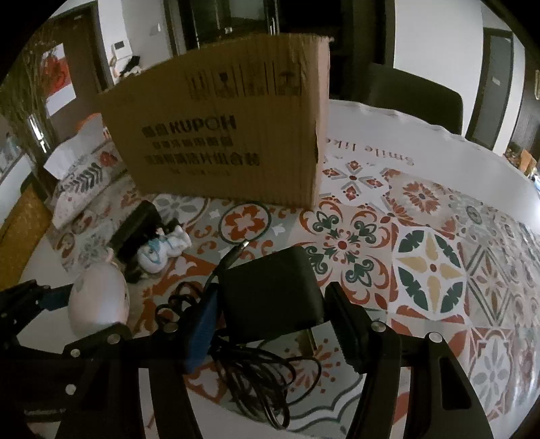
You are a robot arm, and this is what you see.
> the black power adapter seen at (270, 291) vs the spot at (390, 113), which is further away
The spot at (390, 113)
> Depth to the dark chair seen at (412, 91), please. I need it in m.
~0.432 meters
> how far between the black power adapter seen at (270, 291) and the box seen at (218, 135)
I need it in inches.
~4.9 inches
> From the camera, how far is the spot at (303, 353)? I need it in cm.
~11.9 centimeters
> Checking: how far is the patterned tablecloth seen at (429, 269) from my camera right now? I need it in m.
~0.143 meters
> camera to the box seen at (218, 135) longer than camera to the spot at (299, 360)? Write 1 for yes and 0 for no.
1
